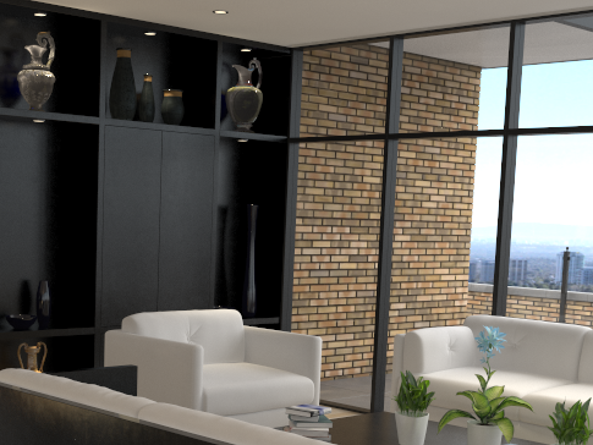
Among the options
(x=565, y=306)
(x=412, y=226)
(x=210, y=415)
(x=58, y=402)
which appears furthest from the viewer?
(x=412, y=226)

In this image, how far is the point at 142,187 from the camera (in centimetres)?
757

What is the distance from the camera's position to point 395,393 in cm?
664

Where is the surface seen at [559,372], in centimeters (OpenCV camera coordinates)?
(156, 90, 651)

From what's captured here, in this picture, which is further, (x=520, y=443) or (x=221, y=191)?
(x=221, y=191)

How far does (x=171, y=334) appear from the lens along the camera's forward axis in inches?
246

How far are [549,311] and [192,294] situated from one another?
100 inches

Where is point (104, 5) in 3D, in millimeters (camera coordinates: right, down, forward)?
(-1233, -1379, 7027)

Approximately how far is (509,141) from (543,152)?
25 cm

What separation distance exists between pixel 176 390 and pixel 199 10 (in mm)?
2662

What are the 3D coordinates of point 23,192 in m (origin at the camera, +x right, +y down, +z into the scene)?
(-1.85, -0.21, 7.27)

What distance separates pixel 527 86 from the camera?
283 inches

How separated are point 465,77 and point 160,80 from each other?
7.26 ft

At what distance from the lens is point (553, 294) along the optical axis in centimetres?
700

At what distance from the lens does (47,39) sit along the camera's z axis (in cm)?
739

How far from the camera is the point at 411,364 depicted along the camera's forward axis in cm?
656

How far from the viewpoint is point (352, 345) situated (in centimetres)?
814

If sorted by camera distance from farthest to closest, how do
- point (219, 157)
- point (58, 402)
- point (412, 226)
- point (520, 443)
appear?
point (219, 157)
point (412, 226)
point (520, 443)
point (58, 402)

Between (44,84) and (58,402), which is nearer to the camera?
(58,402)

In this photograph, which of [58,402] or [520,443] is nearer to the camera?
[58,402]

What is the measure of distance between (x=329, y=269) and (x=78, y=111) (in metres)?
2.25

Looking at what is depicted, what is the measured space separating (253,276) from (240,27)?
1.95 meters

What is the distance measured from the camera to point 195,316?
6.43 meters
